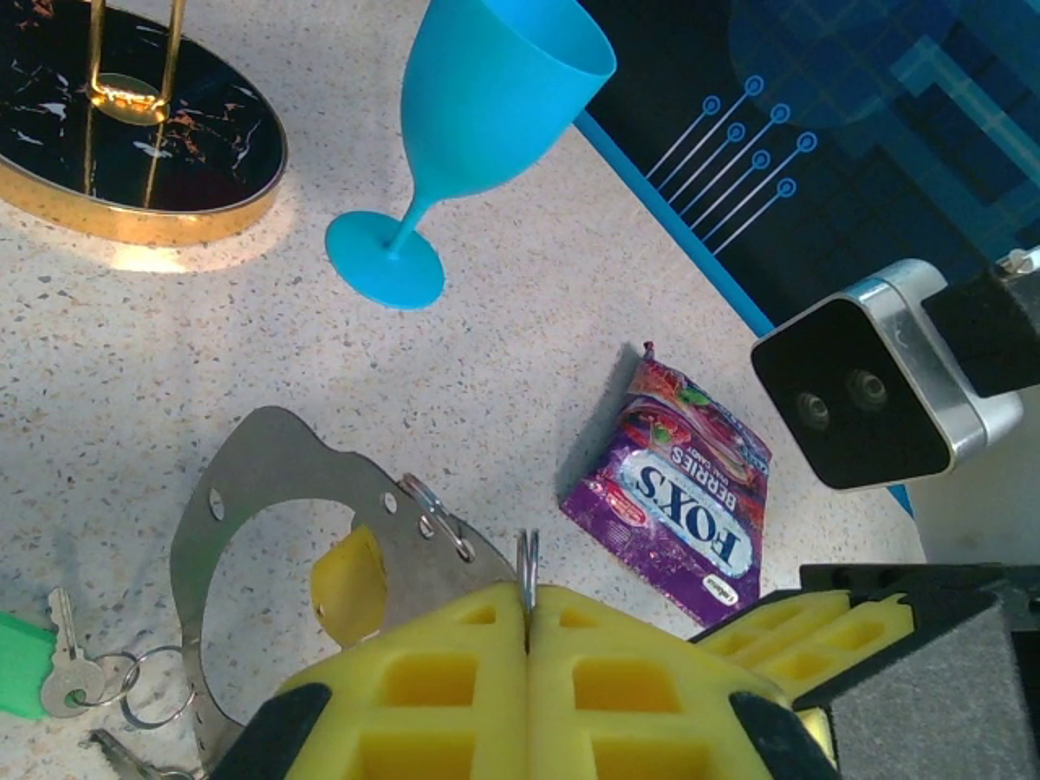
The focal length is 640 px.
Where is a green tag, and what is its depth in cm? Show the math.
Position in the image: (26, 645)
Edge pixels: (27, 623), (27, 717)
Apparent size = 717 - 623 = 94 px
Real size ≈ 2.7 cm
Distance = focal length * real size / apparent size = 640 * 2.7 / 94 = 18.4 cm
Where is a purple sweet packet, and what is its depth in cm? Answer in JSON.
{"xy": [673, 496], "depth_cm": 36.3}
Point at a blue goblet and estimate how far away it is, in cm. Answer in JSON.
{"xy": [504, 72], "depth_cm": 25.1}
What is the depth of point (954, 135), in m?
0.512
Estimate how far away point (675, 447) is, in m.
0.378
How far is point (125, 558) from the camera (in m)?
0.222
